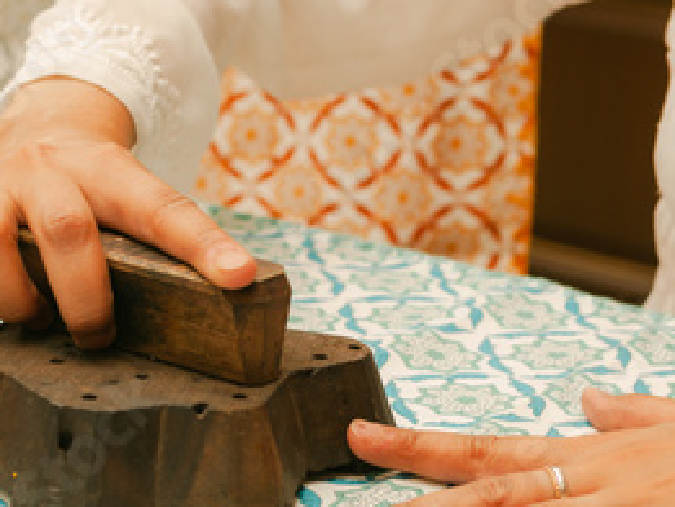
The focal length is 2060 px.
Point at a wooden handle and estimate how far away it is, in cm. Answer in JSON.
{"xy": [187, 311], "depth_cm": 67.7}
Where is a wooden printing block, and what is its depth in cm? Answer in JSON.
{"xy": [120, 430], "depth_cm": 64.5}
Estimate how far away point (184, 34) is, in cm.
92.0
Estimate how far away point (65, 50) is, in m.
0.878
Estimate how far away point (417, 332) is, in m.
0.832
